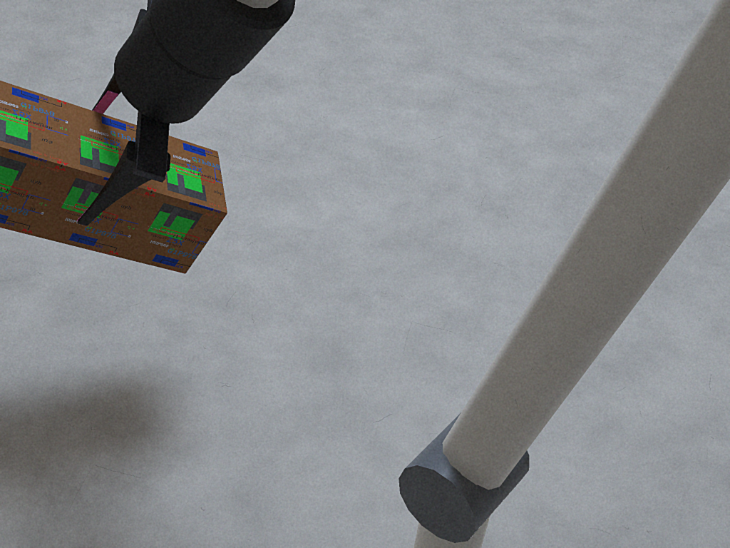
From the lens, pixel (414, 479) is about 23 inches away.
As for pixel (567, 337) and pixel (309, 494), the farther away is pixel (309, 494).
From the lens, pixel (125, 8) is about 56 inches away.
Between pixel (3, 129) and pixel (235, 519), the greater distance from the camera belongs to pixel (235, 519).
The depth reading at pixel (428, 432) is 34 inches.
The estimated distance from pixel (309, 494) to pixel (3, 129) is 14 inches.
